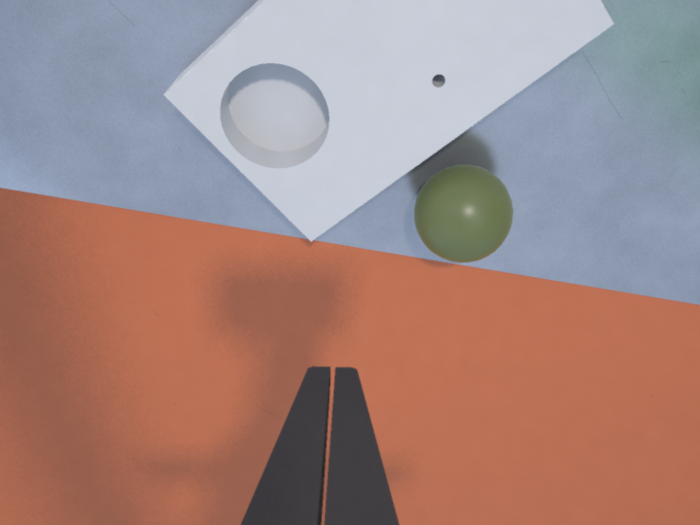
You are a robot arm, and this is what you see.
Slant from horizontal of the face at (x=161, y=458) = 0 deg
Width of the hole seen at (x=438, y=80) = 0.5 centimeters
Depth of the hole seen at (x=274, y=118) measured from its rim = 1.6 centimeters
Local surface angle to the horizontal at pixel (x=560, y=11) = 0 deg
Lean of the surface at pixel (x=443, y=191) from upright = 25 deg
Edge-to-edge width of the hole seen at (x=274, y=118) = 4.1 centimeters
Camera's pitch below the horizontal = 56 deg
